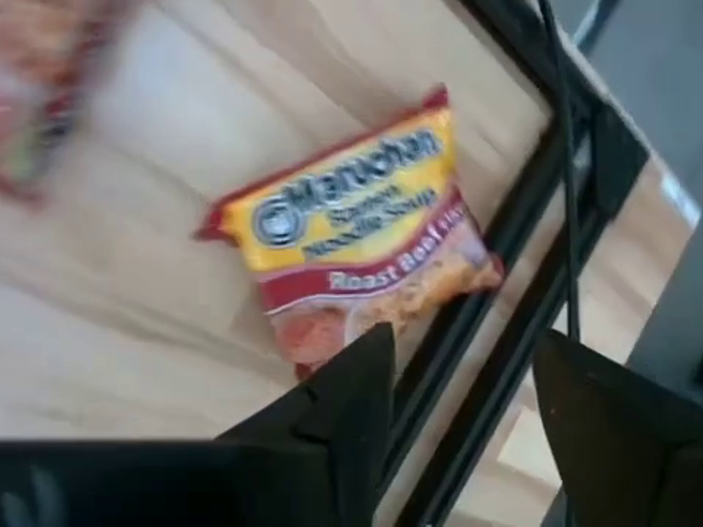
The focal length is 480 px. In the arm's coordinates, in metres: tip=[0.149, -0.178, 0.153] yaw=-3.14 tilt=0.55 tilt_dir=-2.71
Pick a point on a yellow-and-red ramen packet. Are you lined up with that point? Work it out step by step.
Yellow-and-red ramen packet: pixel (356, 242)
Where the gripper would land: (306, 273)
Error right in the picture ≈ 0.023 m
Error up in the picture ≈ 0.014 m
Picture right, in the arm's axes = (cos(yaw), sin(yaw)) = (cos(-3.14), sin(-3.14)) = (-1.000, -0.002)
Picture up, in the arm's axes = (-sin(yaw), cos(yaw)) = (0.002, -1.000)
Move = error right * picture right + error up * picture up = 0.023 * (-1.000, -0.002) + 0.014 * (0.002, -1.000) = (-0.023, -0.014) m
Target = tip + move = (0.149, -0.178) + (-0.023, -0.014) = (0.126, -0.192) m
Length of the move = sqrt((-0.023)^2 + (-0.014)^2) = 0.027 m
Lined up (within 0.02 m)? 0.027 >= 0.02, so no
